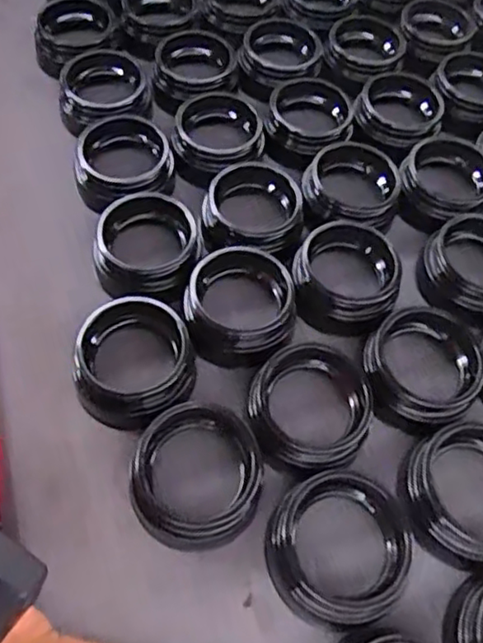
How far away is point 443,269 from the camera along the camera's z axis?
419 mm

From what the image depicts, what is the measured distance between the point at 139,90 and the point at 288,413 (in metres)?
0.250

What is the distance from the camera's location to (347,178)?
1.466ft

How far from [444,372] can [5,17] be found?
47.0 cm

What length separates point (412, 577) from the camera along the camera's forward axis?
0.338 metres

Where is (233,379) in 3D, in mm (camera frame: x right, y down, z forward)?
(-5, 32, 380)

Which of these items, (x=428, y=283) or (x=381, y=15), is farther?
(x=381, y=15)

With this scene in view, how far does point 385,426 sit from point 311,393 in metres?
0.043

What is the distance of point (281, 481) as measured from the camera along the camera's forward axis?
358mm

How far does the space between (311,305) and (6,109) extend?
0.304 meters

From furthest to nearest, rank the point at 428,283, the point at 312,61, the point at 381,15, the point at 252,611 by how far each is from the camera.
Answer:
1. the point at 381,15
2. the point at 312,61
3. the point at 428,283
4. the point at 252,611

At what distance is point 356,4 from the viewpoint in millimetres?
532

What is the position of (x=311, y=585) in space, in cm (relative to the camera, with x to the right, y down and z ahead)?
(3.4, 12.5, 33.2)

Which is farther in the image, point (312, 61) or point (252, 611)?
point (312, 61)

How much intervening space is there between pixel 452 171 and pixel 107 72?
0.871 ft

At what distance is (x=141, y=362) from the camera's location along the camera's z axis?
382mm

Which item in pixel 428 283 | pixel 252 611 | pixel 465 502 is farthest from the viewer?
pixel 428 283

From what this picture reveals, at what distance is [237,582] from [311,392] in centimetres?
10.5

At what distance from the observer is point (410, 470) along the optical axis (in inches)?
14.13

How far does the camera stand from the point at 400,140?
0.465 meters

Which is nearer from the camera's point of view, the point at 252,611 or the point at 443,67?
the point at 252,611

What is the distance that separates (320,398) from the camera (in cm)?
37.6

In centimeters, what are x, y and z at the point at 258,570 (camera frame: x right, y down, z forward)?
(0.8, 11.9, 33.3)
